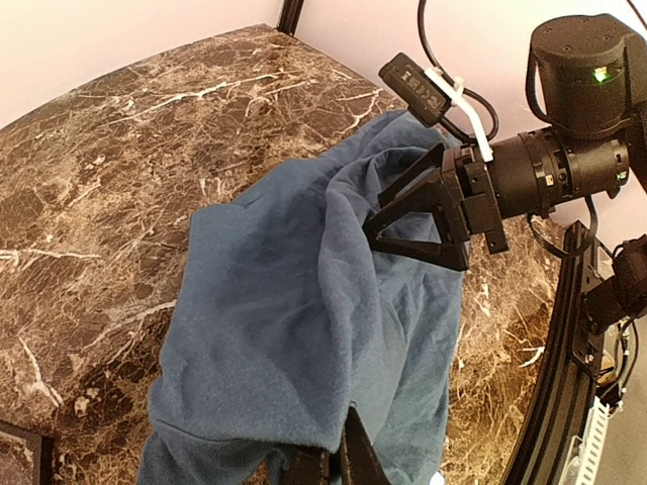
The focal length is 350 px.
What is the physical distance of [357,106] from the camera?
508mm

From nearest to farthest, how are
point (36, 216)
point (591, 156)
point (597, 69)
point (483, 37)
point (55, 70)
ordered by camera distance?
1. point (597, 69)
2. point (591, 156)
3. point (36, 216)
4. point (55, 70)
5. point (483, 37)

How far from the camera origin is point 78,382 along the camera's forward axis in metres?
0.210

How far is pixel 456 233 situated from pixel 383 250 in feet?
0.182

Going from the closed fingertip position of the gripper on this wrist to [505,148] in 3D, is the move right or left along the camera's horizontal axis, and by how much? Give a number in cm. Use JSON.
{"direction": "right", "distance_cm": 12.5}

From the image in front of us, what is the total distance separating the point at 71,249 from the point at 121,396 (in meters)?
0.145

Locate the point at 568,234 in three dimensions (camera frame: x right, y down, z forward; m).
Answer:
(0.442, -0.011, 0.504)

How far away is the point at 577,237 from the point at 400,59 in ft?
1.698

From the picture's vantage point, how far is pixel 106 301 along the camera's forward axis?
253 millimetres

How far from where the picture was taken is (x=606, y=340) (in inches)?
14.84

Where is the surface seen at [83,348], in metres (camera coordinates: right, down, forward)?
(-0.189, 0.086, 0.226)

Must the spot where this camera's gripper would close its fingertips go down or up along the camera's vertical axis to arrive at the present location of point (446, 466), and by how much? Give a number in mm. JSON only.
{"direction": "down", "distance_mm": 146}

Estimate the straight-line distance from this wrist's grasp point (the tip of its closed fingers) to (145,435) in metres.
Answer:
0.195

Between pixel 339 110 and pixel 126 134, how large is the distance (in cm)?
29.7

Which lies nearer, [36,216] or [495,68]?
[36,216]

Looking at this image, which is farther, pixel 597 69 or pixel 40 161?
pixel 40 161

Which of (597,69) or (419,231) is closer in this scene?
(597,69)

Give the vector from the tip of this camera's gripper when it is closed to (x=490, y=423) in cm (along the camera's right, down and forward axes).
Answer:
(16.8, 12.7, 18.9)

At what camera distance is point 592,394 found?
326 millimetres

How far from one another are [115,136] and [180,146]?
85 millimetres

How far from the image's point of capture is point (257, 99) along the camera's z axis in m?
0.454

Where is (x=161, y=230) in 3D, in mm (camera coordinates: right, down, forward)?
(-148, -9, 305)

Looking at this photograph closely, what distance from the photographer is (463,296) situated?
35.9 centimetres

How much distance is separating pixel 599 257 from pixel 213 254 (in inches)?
25.13

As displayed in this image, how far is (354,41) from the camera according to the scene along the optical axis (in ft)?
2.008

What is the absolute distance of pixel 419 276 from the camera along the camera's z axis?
29.2 centimetres

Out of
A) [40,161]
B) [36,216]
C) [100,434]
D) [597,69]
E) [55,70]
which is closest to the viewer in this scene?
[597,69]
